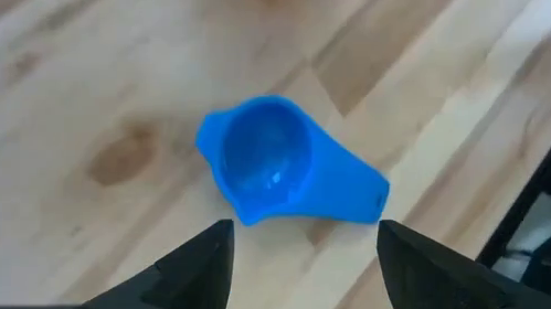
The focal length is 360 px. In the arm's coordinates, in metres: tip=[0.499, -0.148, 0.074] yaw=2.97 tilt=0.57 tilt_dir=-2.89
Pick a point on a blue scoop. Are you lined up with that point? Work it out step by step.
Blue scoop: at (282, 178)
Where the gripper would land: (235, 203)
Gap right in the image ≈ 0.027 m
Gap up in the image ≈ 0.009 m
Image right, in the arm's axes = (cos(yaw), sin(yaw)) = (cos(2.97), sin(2.97)) = (-0.985, 0.171)
Image up, in the arm's axes = (-sin(yaw), cos(yaw)) = (-0.171, -0.985)
Move = gap right × image right + gap up × image up = 0.027 × (-0.985, 0.171) + 0.009 × (-0.171, -0.985) = (-0.028, -0.004) m
Target = tip + move = (0.499, -0.148) + (-0.028, -0.004) = (0.471, -0.152) m
Length of the move = √((-0.028)² + (-0.004)²) = 0.028 m
Lined up (within 0.02 m)? 0.028 ≥ 0.02, so no
